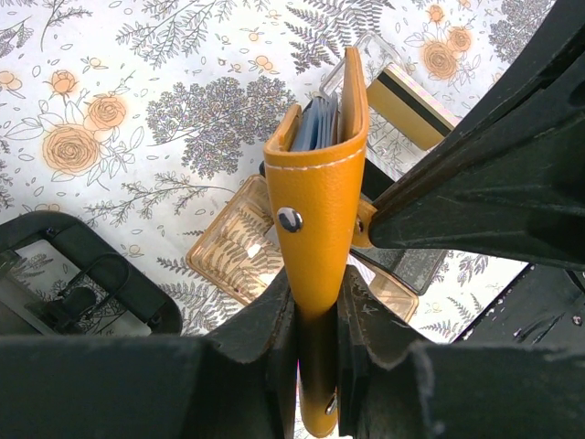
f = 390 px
- So which is further, the spot at pixel [15, 240] or the spot at pixel [15, 105]?
- My answer is the spot at pixel [15, 105].
- So which is further, the spot at pixel [62, 126] or the spot at pixel [382, 58]?
- My answer is the spot at pixel [382, 58].
- So which is further, the spot at pixel [122, 152] or the spot at pixel [326, 28]?
- My answer is the spot at pixel [326, 28].
- What's the z-distance of the spot at pixel [437, 154] from the camera?
- It's 4.9 in away.
- How long would a straight line from the spot at pixel [326, 28] to the spot at pixel [122, 152] be?
- Just about 9.0 in.
